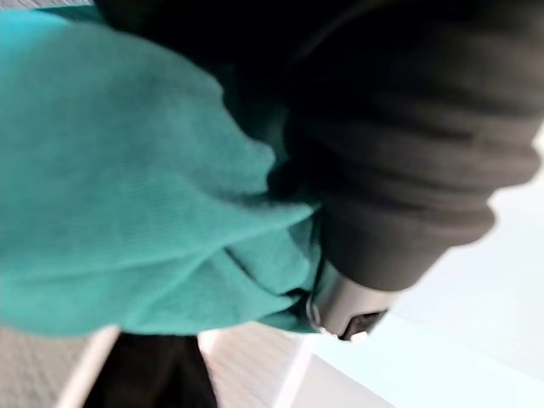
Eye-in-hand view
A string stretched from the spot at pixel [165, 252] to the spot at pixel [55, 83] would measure 5.6 centimetres.
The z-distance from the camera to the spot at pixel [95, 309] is 7.7 centimetres.
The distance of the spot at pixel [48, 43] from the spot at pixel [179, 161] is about 4.9 centimetres.
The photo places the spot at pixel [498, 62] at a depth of 6.3 centimetres.
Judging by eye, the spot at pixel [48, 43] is 7.1 centimetres from the camera.
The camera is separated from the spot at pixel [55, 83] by 7.1 centimetres.
